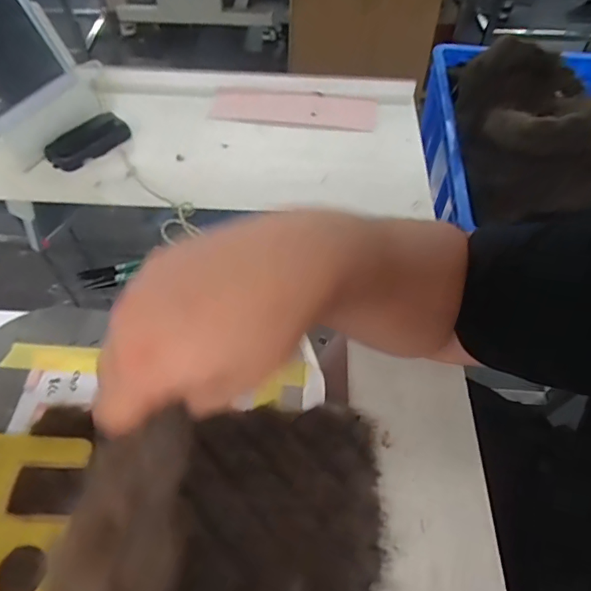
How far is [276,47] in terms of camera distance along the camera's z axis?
8.016ft

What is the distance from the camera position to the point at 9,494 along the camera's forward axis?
33.3cm

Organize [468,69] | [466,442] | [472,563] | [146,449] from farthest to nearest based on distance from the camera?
[468,69], [466,442], [472,563], [146,449]

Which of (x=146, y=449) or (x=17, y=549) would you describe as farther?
(x=17, y=549)

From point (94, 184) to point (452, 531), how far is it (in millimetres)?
525

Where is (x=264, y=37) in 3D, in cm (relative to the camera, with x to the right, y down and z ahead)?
(-17.0, -139.6, 246.0)

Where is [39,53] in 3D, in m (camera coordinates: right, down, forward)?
(-0.330, -0.312, 0.586)

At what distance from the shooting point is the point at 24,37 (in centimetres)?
57.4

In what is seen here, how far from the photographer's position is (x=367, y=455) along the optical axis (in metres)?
0.36

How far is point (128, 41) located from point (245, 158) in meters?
2.27

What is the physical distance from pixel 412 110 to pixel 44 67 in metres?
0.51

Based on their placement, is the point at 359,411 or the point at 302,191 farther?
the point at 302,191

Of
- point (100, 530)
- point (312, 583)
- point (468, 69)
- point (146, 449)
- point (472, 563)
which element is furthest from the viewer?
point (468, 69)

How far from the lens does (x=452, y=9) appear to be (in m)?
2.16

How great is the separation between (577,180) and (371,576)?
537mm

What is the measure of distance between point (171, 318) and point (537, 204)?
55.5 cm

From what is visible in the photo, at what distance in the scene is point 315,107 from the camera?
2.182 ft

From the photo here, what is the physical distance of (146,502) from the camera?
0.21 m

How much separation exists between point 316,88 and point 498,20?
208.0 cm

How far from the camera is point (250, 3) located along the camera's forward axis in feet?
8.09

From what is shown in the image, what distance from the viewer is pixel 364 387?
0.41 metres

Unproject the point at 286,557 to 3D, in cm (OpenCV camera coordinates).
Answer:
(-0.6, 17.9, 30.9)
